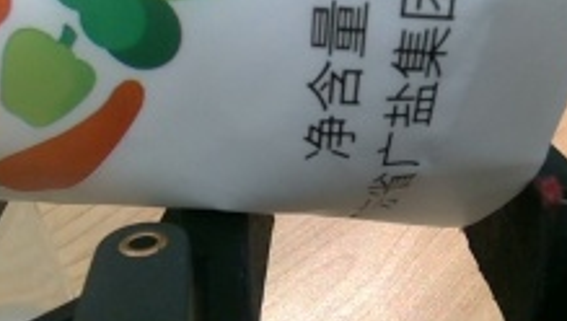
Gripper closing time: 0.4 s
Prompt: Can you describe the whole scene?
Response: A white package printed with vegetable pictures and black Chinese text fills the upper part of the view. Below it are dark gripper-like parts, one with a metal-rimmed hole. A light wood-grain surface is visible behind them.

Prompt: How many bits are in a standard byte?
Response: Eight bits

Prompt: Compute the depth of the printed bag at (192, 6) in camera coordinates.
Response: The camera is 5.6cm from the printed bag at (192, 6).

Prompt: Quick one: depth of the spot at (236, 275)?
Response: Roughly 7.2cm from the viewpoint.

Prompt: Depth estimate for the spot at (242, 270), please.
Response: The depth is 7.2cm.

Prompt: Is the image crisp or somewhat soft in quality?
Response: The image is somewhat soft and low in resolution.

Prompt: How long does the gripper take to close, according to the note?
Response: The gripper takes 0.4 s to close.

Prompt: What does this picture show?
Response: It shows a close-up of a white printed package with colorful vegetable drawings and black Chinese characters, above a light wood-look surface.

